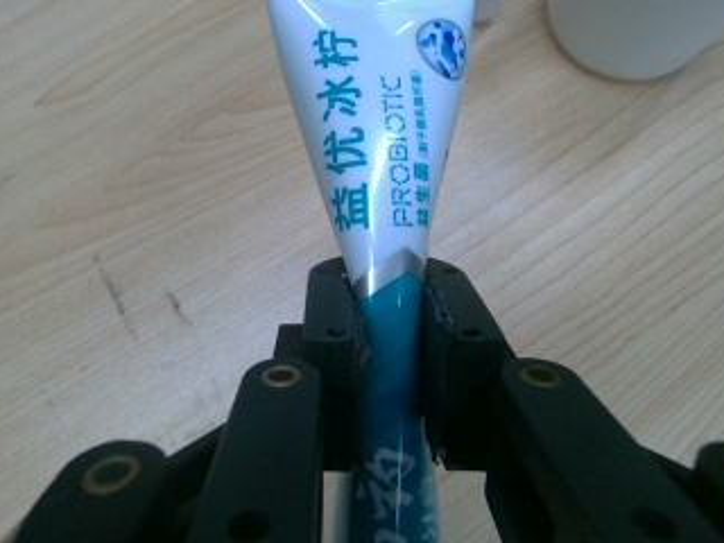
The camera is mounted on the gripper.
Of the surface at x=514, y=442 and the surface at x=62, y=331, the one farther from the camera is the surface at x=62, y=331.
The camera is separated from the surface at x=532, y=218 by 207 millimeters.
The surface at x=514, y=442 lies at a distance from the surface at x=623, y=279 of about 160 millimeters.
